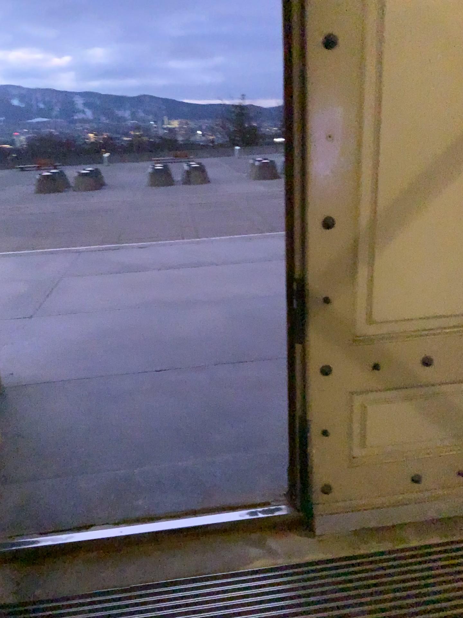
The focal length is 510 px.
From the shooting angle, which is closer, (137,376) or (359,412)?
(359,412)

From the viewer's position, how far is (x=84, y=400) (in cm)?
307

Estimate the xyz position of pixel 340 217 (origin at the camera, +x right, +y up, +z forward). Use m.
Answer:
(0.35, 0.27, 1.65)

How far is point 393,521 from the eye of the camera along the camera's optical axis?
6.65ft

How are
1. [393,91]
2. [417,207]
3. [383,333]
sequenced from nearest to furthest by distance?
[393,91] < [417,207] < [383,333]

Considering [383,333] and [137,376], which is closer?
[383,333]

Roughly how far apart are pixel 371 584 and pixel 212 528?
619mm

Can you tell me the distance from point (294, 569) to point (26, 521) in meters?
1.09

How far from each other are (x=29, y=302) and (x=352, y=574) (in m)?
4.02

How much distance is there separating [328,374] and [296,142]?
2.62 feet

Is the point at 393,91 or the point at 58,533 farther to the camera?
the point at 58,533

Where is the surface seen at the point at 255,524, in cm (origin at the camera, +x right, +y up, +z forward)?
(10, -89, 205)

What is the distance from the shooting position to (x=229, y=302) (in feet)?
15.2

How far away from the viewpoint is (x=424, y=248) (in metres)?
1.72

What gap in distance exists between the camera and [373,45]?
1.50 metres

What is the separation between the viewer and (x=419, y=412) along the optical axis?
6.35ft

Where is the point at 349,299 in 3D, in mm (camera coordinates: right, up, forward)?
(406, 10, 1744)

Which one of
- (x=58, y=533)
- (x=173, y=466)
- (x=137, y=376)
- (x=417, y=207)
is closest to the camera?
(x=417, y=207)

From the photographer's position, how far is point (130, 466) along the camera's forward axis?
2416mm

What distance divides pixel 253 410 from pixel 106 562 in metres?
1.17

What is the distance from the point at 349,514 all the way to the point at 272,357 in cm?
158

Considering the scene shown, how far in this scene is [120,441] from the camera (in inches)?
103

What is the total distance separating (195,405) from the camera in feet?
9.68
